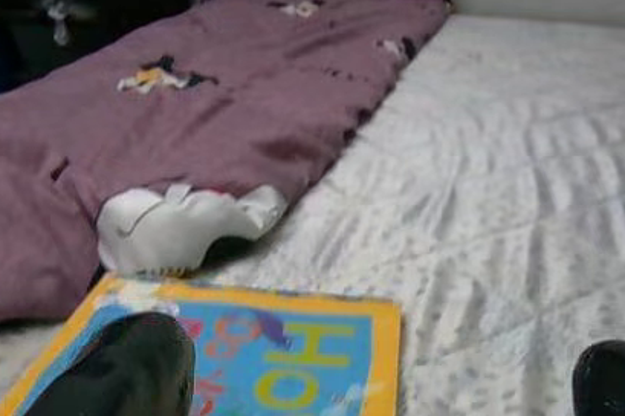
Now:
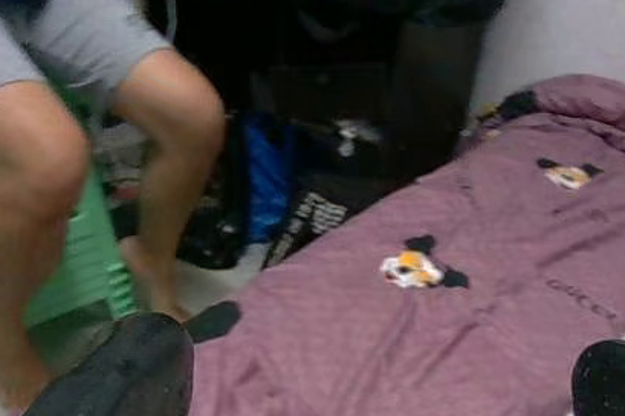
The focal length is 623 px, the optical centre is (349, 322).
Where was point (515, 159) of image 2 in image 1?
[245, 3]
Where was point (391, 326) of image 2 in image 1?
[136, 114]
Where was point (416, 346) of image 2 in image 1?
[168, 122]
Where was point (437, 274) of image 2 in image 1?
[182, 82]
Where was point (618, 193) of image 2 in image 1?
[351, 12]
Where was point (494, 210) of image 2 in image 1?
[231, 34]
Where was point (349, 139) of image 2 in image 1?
[60, 22]
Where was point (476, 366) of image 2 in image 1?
[238, 122]
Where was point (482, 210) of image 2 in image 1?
[218, 35]
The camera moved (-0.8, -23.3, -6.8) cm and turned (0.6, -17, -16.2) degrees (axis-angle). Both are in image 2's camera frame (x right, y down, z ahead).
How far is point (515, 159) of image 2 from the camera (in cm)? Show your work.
Same point in image 1: (245, 3)
Lens distortion: small
Corrected for the turn = (245, 3) rotated by (-0.6, 17, 16.2) degrees = (523, 16)
Shift in y = 16 - 159 = -143 px
Pixels from centre = 16 - 322 = -306 px
Depth = (focal length × move down - pixels from centre × move ahead) / shift = (623 × (-23.3) - (-306) × (-6.8)) / (-143) = (-14515.9 - 2080.8) / (-143) = -16596.7 / (-143) = 116.1 cm
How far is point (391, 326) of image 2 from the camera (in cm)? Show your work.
Same point in image 1: (136, 114)
Lens distortion: small
Corrected for the turn = (136, 114) rotated by (-0.6, 17, 16.2) degrees = (388, 106)
Shift in y = 106 - 326 = -220 px
Pixels from centre = 106 - 322 = -216 px
Depth = (focal length × move down - pixels from centre × move ahead) / shift = (623 × (-23.3) - (-216) × (-6.8)) / (-220) = (-14515.9 - 1468.8) / (-220) = -15984.7 / (-220) = 72.7 cm
